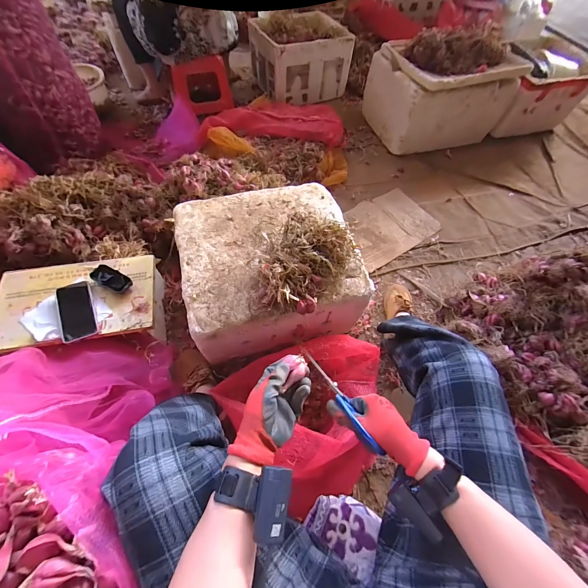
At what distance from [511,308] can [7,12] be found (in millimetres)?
1822

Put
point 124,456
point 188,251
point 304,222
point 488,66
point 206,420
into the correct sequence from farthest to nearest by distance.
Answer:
point 488,66 > point 188,251 > point 304,222 > point 206,420 > point 124,456

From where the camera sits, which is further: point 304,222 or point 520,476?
point 304,222

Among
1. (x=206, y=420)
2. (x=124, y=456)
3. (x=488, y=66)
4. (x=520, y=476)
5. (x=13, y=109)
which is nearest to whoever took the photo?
(x=124, y=456)

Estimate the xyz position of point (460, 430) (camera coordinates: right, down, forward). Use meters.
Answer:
(0.252, 0.208, 0.420)

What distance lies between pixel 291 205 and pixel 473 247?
870 millimetres

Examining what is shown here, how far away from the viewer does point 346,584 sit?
1.217ft

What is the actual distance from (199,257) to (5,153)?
883mm

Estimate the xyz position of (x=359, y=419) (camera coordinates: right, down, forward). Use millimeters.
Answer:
(98, 188, 413)

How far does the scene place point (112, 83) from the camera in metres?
1.768

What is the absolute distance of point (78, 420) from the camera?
2.038 ft

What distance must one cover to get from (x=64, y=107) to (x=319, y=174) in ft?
3.476

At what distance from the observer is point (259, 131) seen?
130.1 centimetres

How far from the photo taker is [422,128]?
4.423 ft

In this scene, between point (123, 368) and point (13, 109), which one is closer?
point (123, 368)

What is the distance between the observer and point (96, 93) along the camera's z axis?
58.45 inches

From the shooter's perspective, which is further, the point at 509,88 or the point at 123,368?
the point at 509,88

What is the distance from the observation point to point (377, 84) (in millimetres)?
1414

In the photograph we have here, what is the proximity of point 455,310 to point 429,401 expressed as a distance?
22.02 inches

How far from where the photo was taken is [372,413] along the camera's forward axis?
1.362ft

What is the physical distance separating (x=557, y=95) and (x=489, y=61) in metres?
0.547

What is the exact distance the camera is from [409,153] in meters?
1.445

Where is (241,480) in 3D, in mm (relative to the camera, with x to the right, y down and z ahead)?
(-62, 219, 326)
